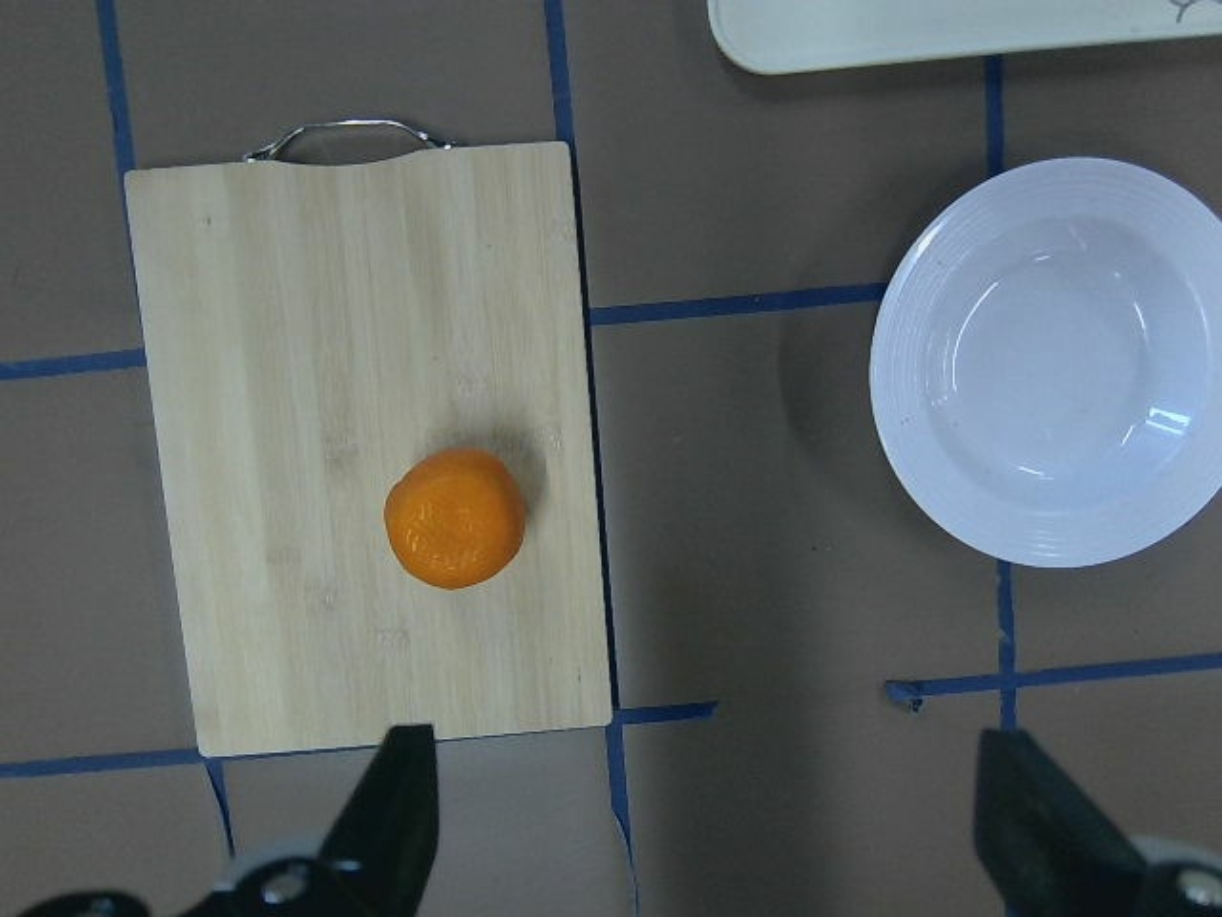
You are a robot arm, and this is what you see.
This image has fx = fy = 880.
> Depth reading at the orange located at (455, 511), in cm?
44
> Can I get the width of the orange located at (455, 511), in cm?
7
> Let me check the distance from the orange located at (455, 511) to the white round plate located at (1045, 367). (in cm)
34
